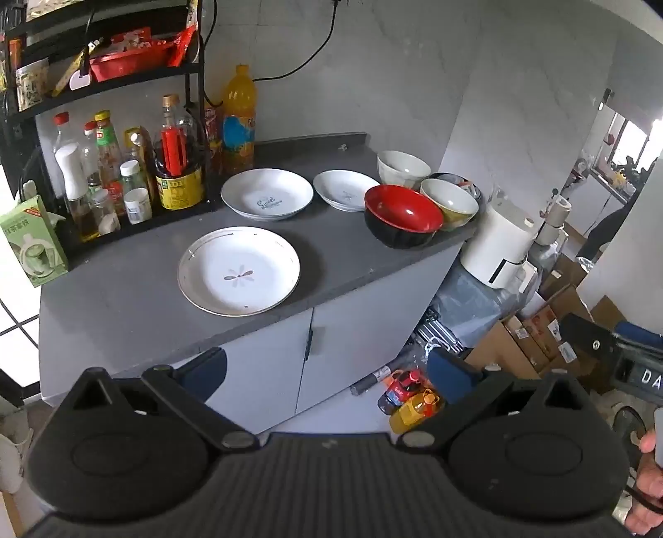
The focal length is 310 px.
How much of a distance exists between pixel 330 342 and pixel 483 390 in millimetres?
643

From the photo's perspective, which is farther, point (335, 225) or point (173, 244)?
point (335, 225)

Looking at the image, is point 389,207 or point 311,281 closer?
point 311,281

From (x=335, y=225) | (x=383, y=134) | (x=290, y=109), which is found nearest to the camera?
(x=335, y=225)

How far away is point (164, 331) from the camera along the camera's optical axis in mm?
424

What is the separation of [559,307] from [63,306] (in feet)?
4.89

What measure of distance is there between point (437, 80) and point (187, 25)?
0.94 m

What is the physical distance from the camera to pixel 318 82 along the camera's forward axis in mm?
763

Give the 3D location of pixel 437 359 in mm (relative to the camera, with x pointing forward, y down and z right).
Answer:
(122, 35, 47)

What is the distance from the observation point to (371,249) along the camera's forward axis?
619 mm

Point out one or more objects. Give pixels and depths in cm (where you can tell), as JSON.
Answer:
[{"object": "smaller white plate", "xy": [346, 189], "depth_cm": 75.4}, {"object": "black rack", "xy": [195, 75]}, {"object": "red bowl", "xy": [403, 215], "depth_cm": 66.5}, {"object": "flower-patterned plate", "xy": [239, 271], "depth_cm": 51.8}, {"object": "yellowish bowl", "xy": [450, 203]}, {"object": "white bowl", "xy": [403, 168]}]

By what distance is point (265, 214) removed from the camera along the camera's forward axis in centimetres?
64.2

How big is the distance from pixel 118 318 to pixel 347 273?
16.08 inches

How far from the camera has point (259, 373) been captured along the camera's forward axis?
61.2cm

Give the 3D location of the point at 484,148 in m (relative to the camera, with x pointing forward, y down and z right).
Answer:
(1.139, -0.547, 0.684)

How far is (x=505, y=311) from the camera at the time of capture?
938mm

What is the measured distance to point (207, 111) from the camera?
0.60 m

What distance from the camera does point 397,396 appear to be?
1.04 m
